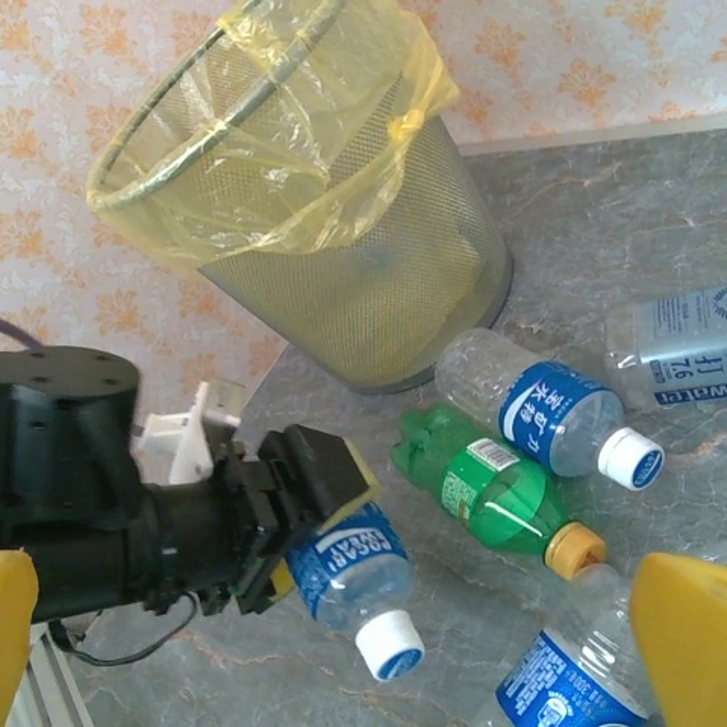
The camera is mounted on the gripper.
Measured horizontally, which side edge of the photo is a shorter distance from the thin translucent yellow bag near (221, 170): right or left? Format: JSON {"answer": "left"}
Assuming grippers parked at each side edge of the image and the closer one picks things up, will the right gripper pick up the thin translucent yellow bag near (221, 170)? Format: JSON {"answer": "no"}
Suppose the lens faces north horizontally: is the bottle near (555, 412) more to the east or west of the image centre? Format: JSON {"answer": "east"}
